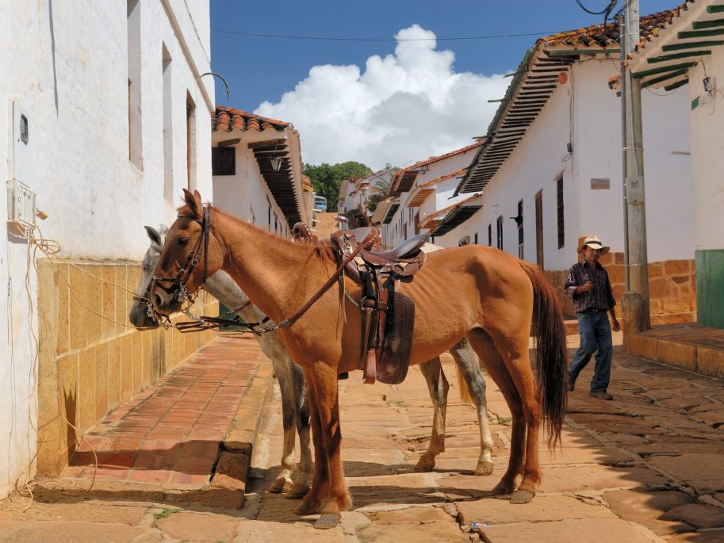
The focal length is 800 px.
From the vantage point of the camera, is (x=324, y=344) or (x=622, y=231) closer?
(x=324, y=344)

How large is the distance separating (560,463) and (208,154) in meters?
9.22

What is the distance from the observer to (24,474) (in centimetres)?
437

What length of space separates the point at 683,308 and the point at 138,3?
11225 mm

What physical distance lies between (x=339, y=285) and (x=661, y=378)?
21.2ft

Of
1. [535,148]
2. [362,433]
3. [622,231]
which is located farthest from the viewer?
[535,148]

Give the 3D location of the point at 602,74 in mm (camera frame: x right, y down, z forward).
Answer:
(4705, -3867, 15599)

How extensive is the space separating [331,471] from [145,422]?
2358 millimetres

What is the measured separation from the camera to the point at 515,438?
496 cm

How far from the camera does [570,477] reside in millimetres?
5058

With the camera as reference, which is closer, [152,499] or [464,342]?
[152,499]

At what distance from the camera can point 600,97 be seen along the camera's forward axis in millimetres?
15592

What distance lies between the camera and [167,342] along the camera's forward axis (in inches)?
350

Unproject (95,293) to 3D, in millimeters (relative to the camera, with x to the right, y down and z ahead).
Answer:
(-1921, 160, 5790)

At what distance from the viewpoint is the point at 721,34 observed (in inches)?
410

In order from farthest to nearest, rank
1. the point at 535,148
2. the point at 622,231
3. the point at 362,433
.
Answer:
1. the point at 535,148
2. the point at 622,231
3. the point at 362,433

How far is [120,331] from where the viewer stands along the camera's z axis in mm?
6623

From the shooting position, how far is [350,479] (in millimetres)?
5286

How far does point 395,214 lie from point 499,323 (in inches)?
1804

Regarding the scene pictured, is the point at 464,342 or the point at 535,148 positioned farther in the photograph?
the point at 535,148

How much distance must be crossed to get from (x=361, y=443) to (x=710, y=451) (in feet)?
8.48

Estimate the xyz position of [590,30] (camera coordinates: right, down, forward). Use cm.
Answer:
(440, -465, 1535)

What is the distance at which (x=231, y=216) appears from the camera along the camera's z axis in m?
4.69
